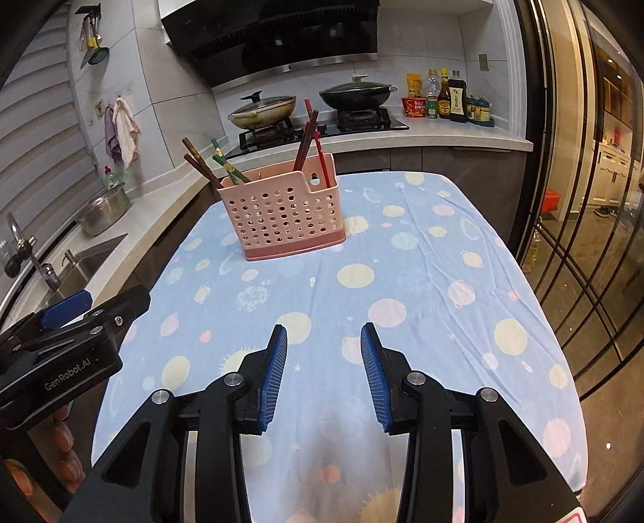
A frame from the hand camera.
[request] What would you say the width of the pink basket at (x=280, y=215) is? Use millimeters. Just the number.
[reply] 178
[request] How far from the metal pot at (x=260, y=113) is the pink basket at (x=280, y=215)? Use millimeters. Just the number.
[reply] 742
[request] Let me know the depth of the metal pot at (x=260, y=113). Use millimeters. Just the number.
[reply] 843
